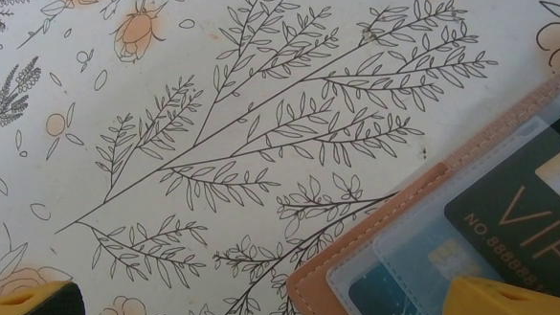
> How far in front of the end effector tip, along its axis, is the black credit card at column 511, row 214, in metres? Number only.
0.008
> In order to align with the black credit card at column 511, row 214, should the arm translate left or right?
right
